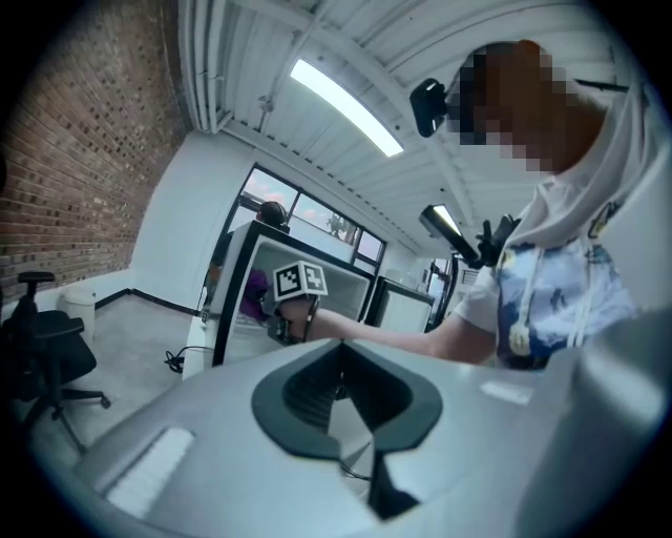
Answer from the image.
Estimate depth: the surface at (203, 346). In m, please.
0.428 m
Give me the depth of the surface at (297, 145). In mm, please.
1989 mm
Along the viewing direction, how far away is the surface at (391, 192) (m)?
2.486 m
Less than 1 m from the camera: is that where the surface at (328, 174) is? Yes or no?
No
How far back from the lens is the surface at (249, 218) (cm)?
231.3 cm
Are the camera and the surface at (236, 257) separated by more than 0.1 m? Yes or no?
Yes
